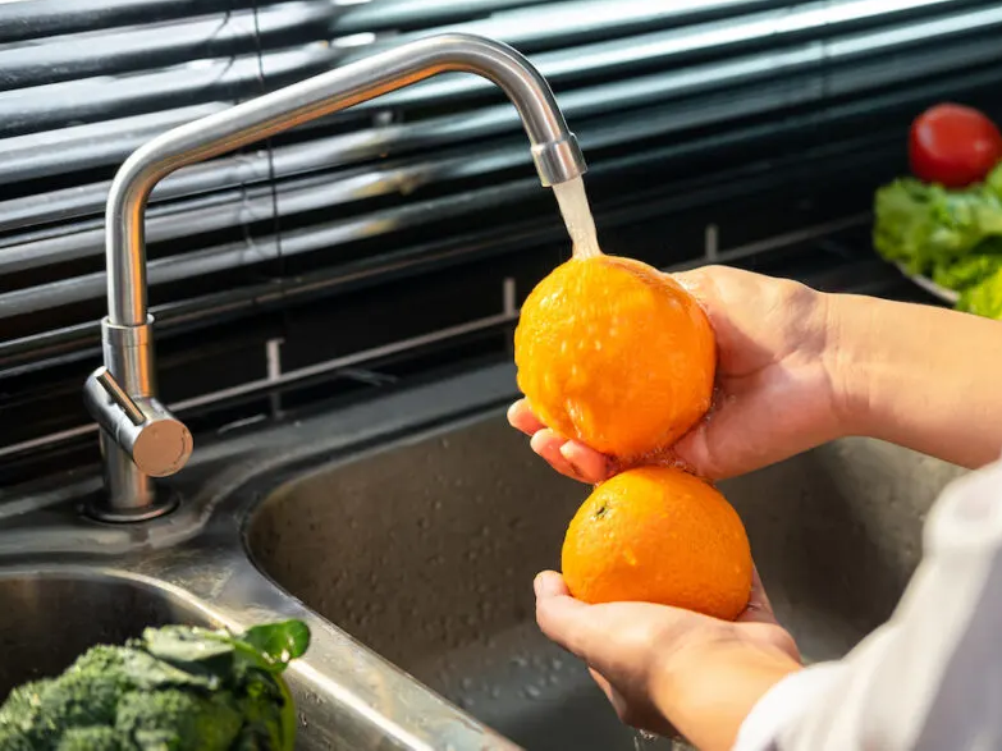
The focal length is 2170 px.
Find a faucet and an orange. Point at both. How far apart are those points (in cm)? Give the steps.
Faucet: pixel (224, 132), depth ≈ 93.6 cm
Orange: pixel (613, 355), depth ≈ 88.7 cm
Offset across the image ≈ 19.5 cm
Depth offset = 93.6 − 88.7 = 4.9 cm
Straight-line distance = √(offset across the image² + depth offset²) = √(19.5² + 4.9²) = 20.1 cm
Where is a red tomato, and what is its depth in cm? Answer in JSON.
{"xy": [954, 146], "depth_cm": 137.8}
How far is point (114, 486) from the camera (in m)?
1.023
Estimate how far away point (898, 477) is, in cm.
118.1
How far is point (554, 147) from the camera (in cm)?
90.6
